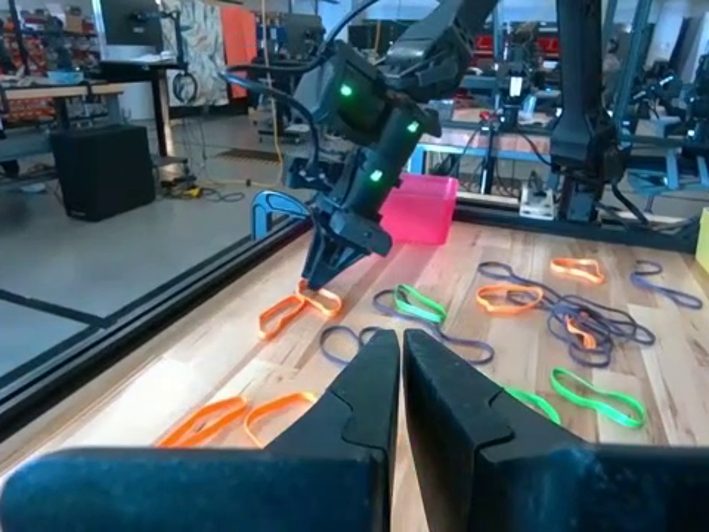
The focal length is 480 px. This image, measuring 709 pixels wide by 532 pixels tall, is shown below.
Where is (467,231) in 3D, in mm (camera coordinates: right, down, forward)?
(166, -51, 704)

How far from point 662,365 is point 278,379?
12.64 inches

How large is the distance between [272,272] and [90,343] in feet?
0.708

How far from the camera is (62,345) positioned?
75.96 inches

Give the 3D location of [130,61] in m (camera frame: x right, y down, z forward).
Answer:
(-1.714, -1.567, 3.672)

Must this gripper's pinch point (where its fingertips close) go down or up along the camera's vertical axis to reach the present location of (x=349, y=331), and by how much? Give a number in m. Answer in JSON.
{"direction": "down", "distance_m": 0.040}

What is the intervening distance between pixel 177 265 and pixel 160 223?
0.804 meters

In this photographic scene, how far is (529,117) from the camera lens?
198.1cm

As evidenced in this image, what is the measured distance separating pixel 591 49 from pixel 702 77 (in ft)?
5.259

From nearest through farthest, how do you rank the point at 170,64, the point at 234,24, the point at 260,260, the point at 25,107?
the point at 260,260
the point at 25,107
the point at 170,64
the point at 234,24

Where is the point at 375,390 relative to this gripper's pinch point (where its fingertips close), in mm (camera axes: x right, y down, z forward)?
(-8, -1, -36)

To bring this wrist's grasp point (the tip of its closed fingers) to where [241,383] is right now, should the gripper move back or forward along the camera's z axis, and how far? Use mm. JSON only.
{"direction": "forward", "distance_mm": 256}

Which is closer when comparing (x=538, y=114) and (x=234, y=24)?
(x=538, y=114)

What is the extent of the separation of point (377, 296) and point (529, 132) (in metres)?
1.436

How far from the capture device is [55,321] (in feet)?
6.849

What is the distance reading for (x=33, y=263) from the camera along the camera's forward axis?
2.634 metres

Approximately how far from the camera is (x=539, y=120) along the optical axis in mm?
1968

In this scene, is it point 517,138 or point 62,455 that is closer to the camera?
point 62,455

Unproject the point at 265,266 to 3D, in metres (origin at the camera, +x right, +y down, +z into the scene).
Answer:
(-0.104, 0.001, 0.562)

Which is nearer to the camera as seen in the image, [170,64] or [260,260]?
[260,260]

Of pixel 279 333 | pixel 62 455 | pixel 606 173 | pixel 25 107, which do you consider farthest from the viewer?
pixel 25 107

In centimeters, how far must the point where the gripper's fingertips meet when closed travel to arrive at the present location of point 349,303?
37.9

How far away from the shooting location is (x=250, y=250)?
57.1cm

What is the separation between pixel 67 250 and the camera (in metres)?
2.829

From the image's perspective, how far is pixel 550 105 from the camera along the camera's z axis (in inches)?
83.12

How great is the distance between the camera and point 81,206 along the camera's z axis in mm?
3308

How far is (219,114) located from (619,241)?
564.9cm
